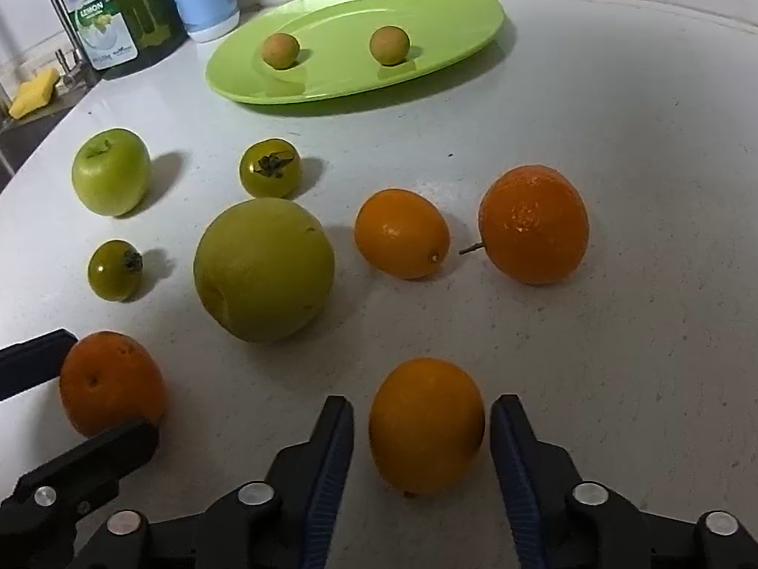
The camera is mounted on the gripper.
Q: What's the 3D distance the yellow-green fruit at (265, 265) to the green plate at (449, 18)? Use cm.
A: 26.4 cm or so.
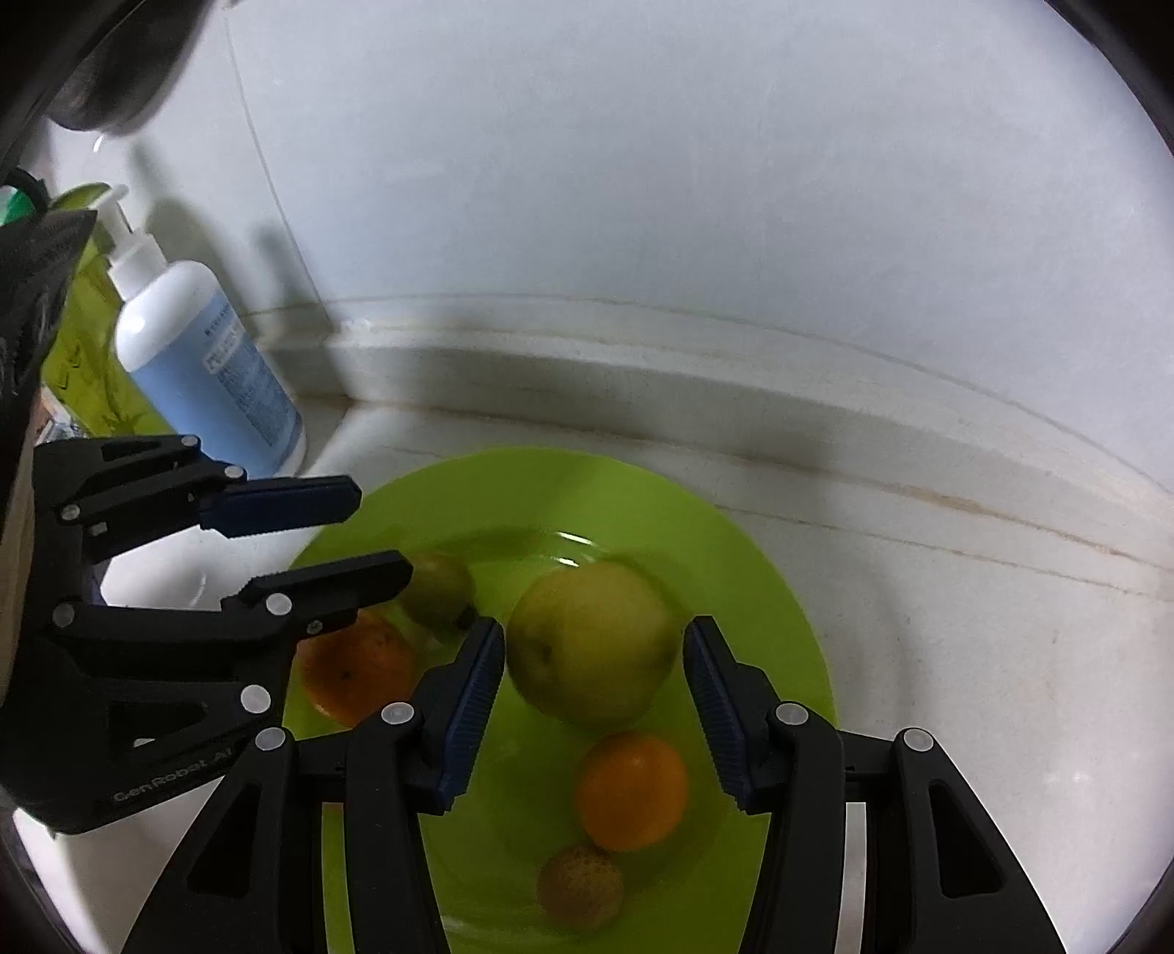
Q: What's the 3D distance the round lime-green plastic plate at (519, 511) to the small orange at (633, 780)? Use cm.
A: 10.6 cm or so.
